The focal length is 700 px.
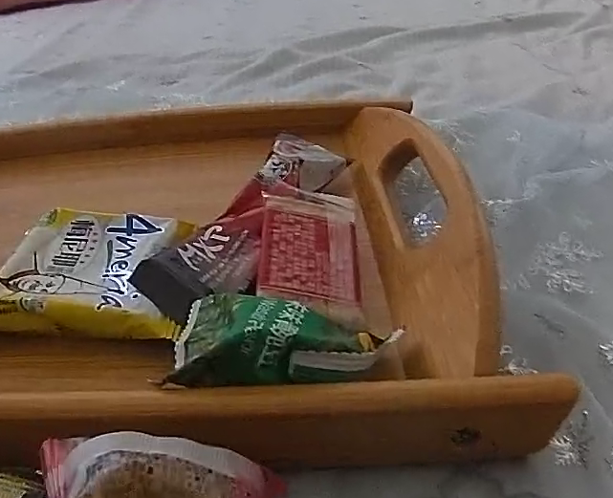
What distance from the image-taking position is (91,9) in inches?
37.00

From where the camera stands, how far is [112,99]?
1.651 ft

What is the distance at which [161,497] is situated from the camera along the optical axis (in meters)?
0.127

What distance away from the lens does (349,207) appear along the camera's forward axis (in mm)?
287

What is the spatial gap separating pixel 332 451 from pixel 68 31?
0.749 meters

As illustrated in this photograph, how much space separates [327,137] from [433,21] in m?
0.382

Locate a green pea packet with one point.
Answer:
[262,342]

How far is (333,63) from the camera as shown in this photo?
543 mm

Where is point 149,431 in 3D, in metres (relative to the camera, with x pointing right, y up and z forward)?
(-0.040, -0.047, 0.176)

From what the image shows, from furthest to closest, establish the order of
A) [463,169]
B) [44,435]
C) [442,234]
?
[463,169], [442,234], [44,435]

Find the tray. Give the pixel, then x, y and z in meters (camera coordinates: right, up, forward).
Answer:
(74, 416), at (-0.060, -0.043, 0.175)

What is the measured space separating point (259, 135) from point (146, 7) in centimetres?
58.6

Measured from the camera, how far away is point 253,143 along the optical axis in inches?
15.25

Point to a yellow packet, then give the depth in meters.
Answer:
(74, 276), 0.242 meters

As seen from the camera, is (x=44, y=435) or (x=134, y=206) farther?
(x=134, y=206)

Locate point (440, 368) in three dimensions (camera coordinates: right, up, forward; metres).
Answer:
(0.039, -0.033, 0.202)

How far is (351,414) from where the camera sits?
0.178 metres

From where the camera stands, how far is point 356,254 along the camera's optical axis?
26.0 cm

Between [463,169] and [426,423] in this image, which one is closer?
[426,423]

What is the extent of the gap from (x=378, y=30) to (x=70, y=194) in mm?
394
